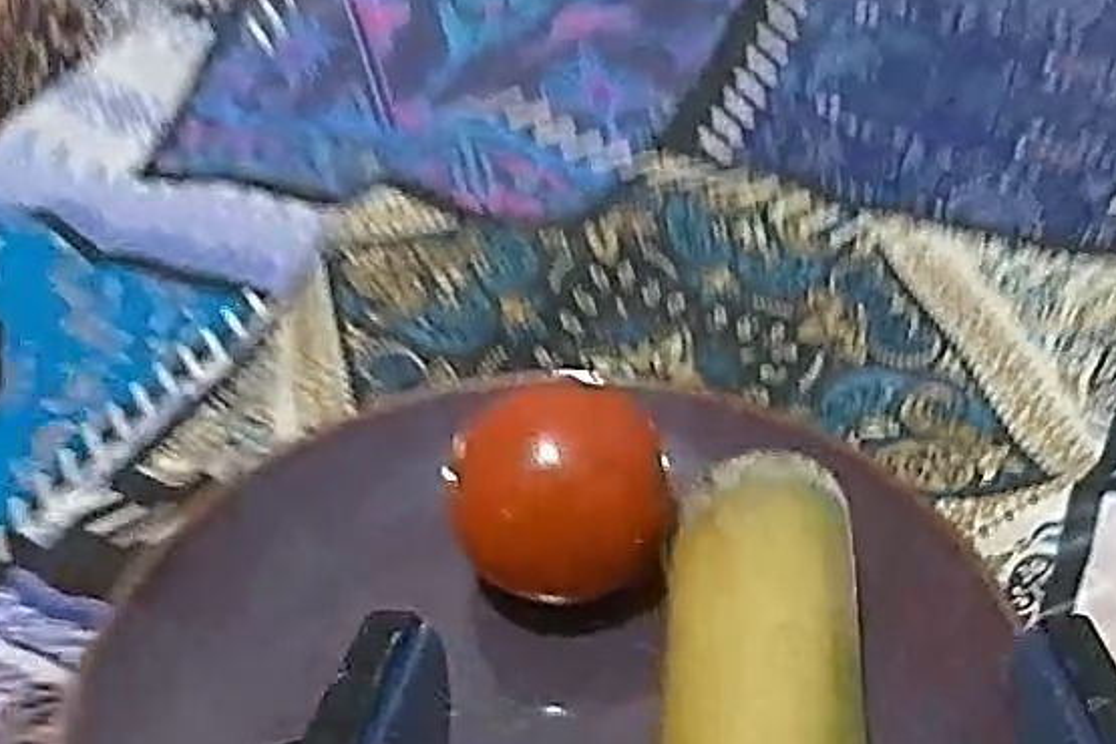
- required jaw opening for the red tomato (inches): 1.8
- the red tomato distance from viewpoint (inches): 9.8
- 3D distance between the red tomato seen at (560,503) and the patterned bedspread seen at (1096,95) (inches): 9.4
